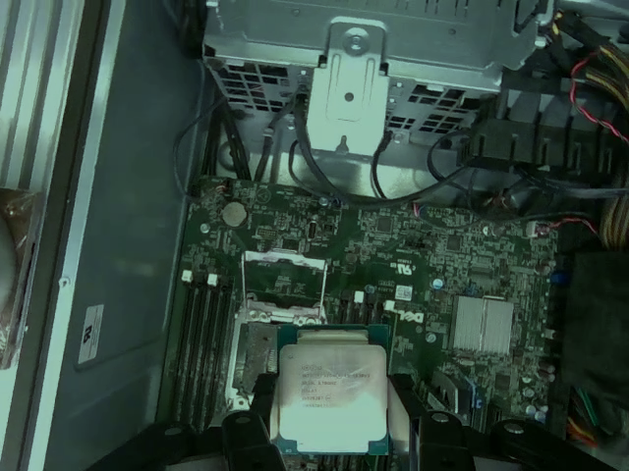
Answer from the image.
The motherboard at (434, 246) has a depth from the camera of 0.317 meters.
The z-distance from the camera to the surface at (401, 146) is 0.338 meters.
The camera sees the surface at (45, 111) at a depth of 0.354 meters.
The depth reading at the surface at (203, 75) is 0.320 meters.
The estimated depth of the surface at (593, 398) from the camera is 0.270 meters.
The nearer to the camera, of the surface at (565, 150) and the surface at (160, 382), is the surface at (565, 150).
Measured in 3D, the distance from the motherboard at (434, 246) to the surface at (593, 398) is 0.152 meters.
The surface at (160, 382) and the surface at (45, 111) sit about 0.268 meters from each other.
